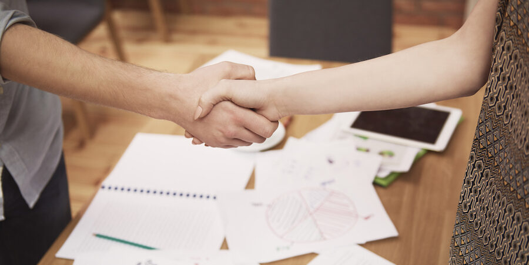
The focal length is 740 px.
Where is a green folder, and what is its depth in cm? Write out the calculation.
Position in the image: (396, 175)
Edges: (377, 184), (462, 121)
Apparent size = sqrt((462 - 377)**2 + (184 - 121)**2) = 106 px
Real size ~ 21.0 cm
Depth = focal length * real size / apparent size = 740 * 21.0 / 106 = 146.6 cm
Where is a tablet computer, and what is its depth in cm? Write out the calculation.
Position in the image: (408, 125)
Edges: (344, 125), (455, 125)
Apparent size = 455 - 344 = 111 px
Real size ~ 23.9 cm
Depth = focal length * real size / apparent size = 740 * 23.9 / 111 = 159.3 cm
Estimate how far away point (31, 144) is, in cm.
147.3
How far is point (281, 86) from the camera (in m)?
1.426
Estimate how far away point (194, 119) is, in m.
1.474
